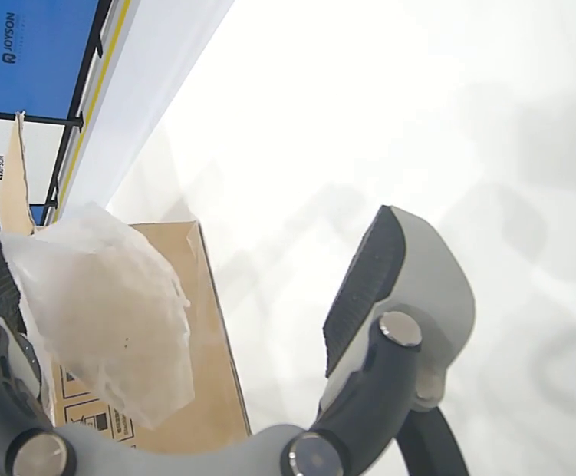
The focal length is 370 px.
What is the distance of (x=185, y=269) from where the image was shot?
0.344 m

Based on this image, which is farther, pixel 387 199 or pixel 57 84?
pixel 57 84

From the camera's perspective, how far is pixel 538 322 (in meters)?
0.178

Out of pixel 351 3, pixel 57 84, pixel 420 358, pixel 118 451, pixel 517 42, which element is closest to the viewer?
pixel 118 451

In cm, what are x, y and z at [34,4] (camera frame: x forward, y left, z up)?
(138.6, 117.2, 108.9)

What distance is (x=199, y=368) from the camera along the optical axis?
0.319 meters

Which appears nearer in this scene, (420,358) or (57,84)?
(420,358)

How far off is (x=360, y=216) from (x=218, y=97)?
7.21 inches

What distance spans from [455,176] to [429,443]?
0.139 metres

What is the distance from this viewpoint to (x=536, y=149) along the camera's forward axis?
0.550ft

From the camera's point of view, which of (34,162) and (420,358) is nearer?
(420,358)

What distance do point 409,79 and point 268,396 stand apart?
0.835 ft

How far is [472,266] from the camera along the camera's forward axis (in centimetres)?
19.4

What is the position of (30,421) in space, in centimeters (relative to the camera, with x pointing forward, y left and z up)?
(6.0, 4.5, -3.3)

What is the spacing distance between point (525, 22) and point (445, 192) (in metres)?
0.080

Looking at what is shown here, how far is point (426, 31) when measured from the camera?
0.191 metres

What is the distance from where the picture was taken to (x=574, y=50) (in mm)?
152

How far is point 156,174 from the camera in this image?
0.438 m

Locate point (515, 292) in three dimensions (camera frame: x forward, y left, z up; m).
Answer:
(0.183, -0.095, -0.023)

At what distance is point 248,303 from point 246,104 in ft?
0.557

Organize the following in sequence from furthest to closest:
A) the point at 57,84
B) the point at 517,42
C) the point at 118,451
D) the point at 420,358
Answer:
the point at 57,84, the point at 517,42, the point at 420,358, the point at 118,451

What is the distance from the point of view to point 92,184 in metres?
2.012

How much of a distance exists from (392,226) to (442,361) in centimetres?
3.1
